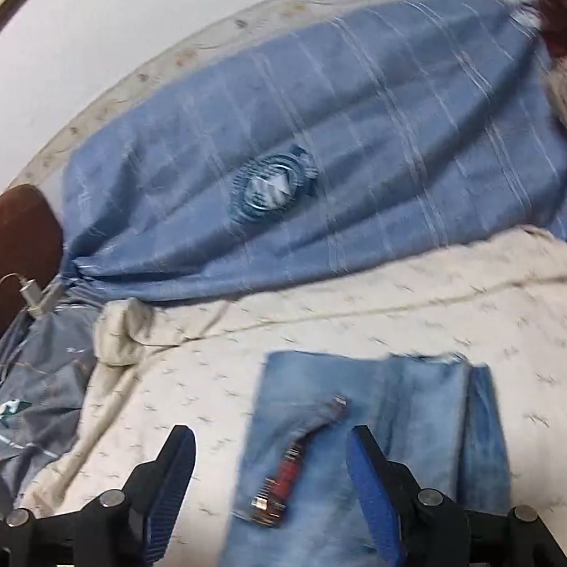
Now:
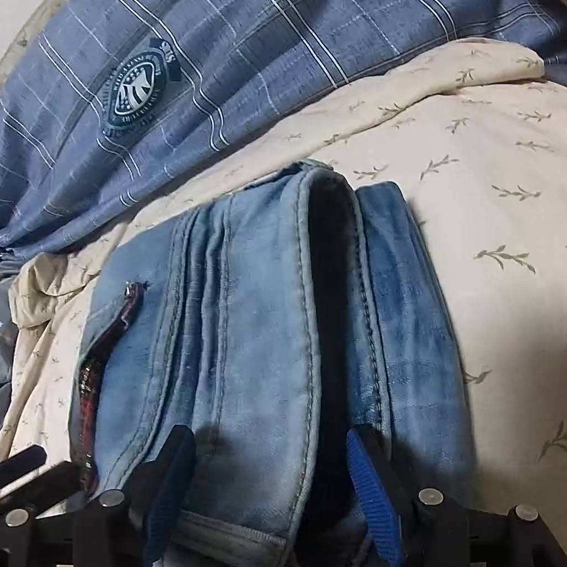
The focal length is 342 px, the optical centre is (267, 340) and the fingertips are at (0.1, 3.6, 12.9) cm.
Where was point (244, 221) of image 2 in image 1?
[428, 384]
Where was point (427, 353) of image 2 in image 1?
[497, 462]
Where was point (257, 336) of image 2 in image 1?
[426, 448]
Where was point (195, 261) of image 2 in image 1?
[391, 397]
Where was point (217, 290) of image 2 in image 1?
[408, 419]
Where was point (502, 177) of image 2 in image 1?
[542, 367]
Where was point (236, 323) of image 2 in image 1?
[414, 436]
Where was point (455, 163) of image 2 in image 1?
[517, 353]
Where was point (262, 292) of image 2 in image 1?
[430, 422]
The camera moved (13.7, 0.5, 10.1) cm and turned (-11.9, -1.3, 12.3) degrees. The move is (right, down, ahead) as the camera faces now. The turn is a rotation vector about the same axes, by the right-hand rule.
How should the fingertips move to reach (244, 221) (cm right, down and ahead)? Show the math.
Same point in image 1: (428, 384)
Lens distortion: too large to triangulate
Estimated depth ≈ 14.6 cm
Right of the camera ≈ -1.0 cm
Down from the camera ≈ -5.3 cm
From the fingertips = (right, down, depth) - fingertips = (-1.0, -5.3, 14.6) - (0.1, 3.6, 12.9) = (-1.1, -8.9, 1.7) cm
Between the fingers? no
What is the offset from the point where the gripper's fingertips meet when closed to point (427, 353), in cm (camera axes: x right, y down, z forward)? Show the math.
Same point in image 1: (497, 462)
Lens distortion: too large to triangulate
Estimated depth ≈ 11.3 cm
Right of the camera ≈ 5.7 cm
Down from the camera ≈ 0.5 cm
From the fingertips = (right, down, depth) - fingertips = (5.7, 0.5, 11.3) - (0.1, 3.6, 12.9) = (5.6, -3.1, -1.6) cm
Between the fingers? no
